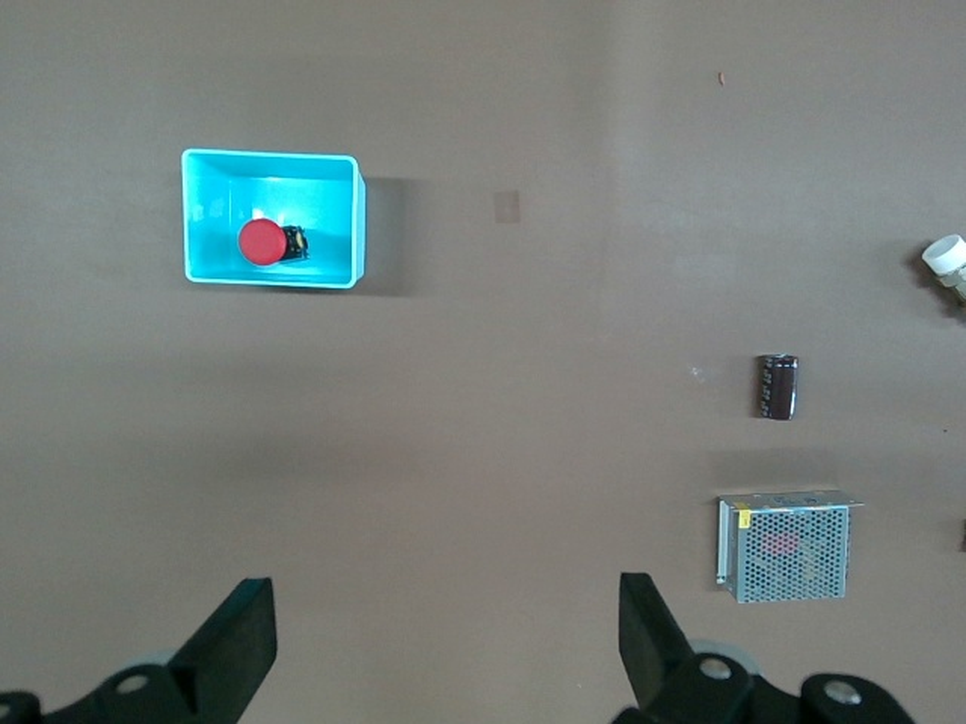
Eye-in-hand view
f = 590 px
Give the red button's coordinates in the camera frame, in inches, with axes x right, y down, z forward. (-7.3, -4.1, 18.9)
